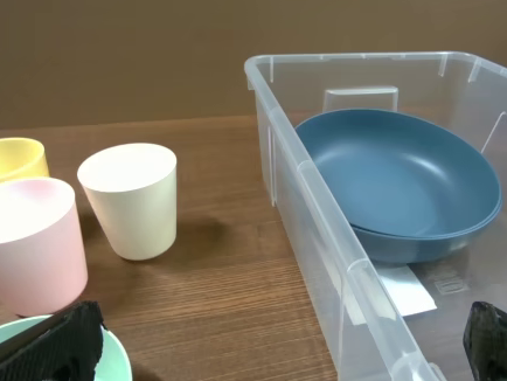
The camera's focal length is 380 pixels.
How far should I advance the hand so its fingertips are level with the green bowl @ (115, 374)? Tell me briefly.
Answer: Something like 7.7cm.
Depth to the pink cup, please. Tell me briefly.
Answer: About 28.2cm from the camera.
Which horizontal and vertical shift centers the end effector on the green bowl? Answer in a sentence.
Answer: Correction is 9.8cm left and 12.2cm down.
What's the sideways correction so the jaws line up with the pink cup? Tell me briefly.
Answer: From here, 20.6cm left.
